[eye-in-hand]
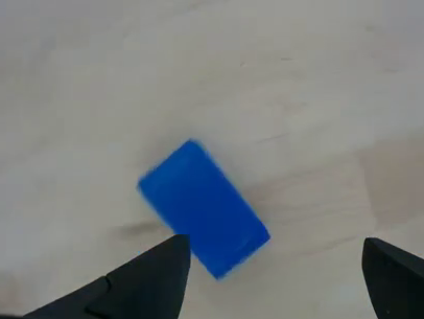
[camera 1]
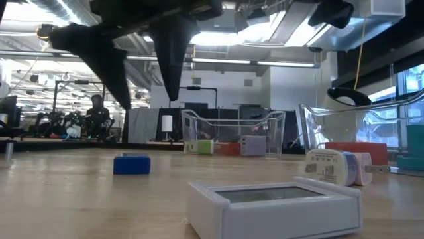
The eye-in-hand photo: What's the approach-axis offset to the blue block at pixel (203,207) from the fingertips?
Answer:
5.6 cm
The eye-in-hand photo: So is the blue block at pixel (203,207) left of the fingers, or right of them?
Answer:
left
